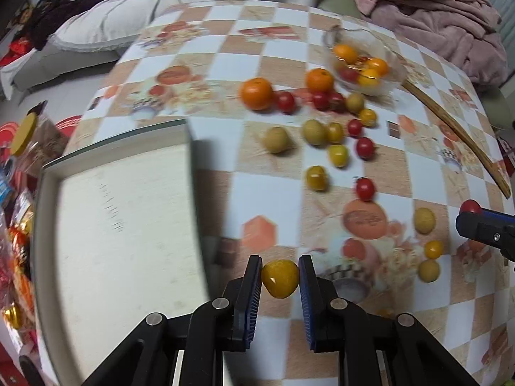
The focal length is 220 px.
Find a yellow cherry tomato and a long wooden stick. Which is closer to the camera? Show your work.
Yellow cherry tomato: pixel (280, 279), depth ≈ 10.9 cm
Long wooden stick: pixel (458, 131), depth ≈ 26.4 cm
Depths: 10.9 < 26.4
Closer to the camera: yellow cherry tomato
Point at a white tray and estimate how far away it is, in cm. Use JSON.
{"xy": [118, 218], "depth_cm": 17.1}
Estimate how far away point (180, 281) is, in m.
0.165
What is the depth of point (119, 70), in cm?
23.4
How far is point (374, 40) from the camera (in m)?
0.248
